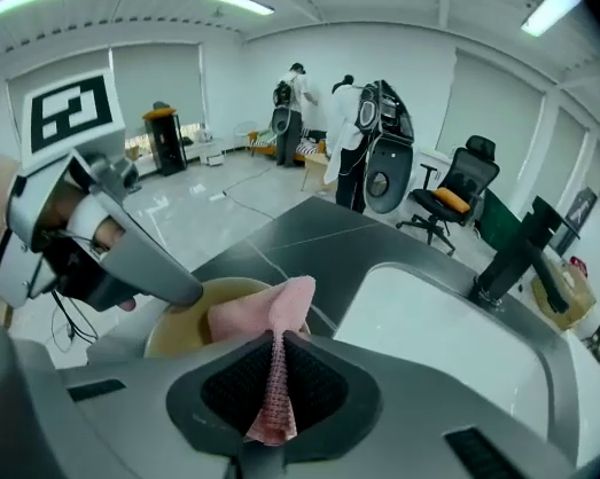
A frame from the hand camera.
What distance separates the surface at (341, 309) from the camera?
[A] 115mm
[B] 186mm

B

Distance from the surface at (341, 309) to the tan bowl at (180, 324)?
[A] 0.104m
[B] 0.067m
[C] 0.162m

C

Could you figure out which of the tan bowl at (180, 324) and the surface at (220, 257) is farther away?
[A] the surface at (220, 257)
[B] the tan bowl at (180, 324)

A

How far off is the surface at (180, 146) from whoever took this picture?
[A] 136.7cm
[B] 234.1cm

B

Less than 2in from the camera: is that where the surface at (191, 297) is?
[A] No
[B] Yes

A

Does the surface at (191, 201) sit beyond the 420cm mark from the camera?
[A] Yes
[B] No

B

